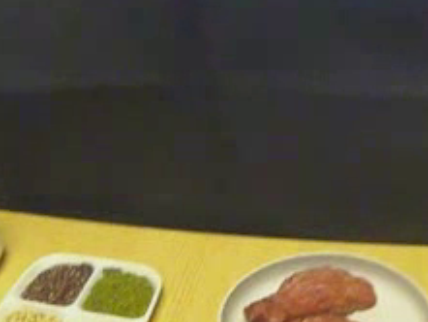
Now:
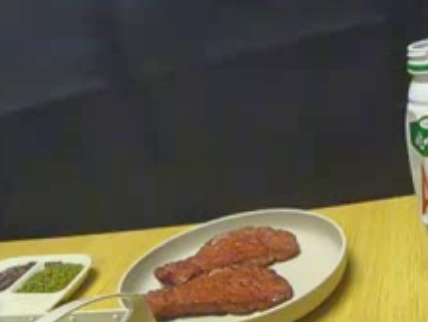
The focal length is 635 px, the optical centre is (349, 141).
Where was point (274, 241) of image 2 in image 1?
[353, 289]
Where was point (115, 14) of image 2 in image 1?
[201, 14]
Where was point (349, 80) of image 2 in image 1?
out of view
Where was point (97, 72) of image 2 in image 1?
[172, 73]
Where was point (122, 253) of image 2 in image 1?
[191, 272]
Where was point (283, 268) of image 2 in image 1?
out of view
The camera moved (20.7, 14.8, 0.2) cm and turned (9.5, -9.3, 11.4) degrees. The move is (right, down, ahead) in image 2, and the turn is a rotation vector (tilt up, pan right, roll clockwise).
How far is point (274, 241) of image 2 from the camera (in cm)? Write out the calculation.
In image 1: (353, 289)
Lens distortion: too large to triangulate
Depth by eye ≈ 56.1 cm
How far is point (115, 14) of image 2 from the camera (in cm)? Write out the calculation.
In image 1: (201, 14)
Lens distortion: too large to triangulate
Depth by eye ≈ 67.0 cm
